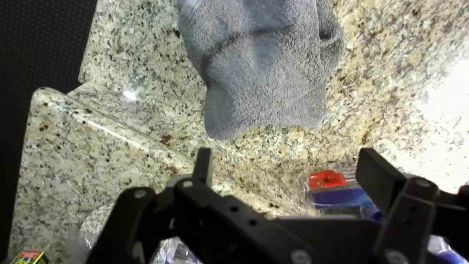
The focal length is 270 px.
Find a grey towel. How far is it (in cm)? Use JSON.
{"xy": [271, 84], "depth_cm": 32.8}
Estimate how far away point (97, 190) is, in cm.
46.8
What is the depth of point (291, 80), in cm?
33.6
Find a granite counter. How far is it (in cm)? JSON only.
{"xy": [388, 91], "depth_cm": 44.7}
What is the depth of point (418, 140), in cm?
48.7
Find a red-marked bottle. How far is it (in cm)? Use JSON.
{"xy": [341, 198], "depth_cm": 48.8}
